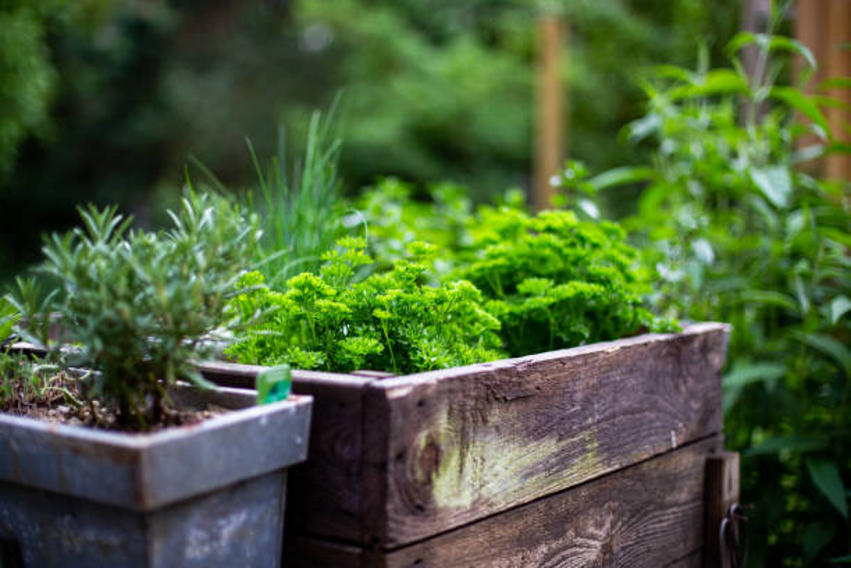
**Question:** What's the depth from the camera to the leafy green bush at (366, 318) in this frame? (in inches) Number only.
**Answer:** 55.4

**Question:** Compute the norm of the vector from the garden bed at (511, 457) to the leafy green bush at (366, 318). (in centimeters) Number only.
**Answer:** 23.7

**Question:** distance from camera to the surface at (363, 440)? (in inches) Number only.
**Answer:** 48.8

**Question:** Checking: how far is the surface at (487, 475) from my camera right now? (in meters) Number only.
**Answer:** 1.341

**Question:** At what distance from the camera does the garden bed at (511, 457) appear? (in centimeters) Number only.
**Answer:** 137.1

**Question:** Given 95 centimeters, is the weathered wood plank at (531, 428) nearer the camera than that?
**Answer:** no

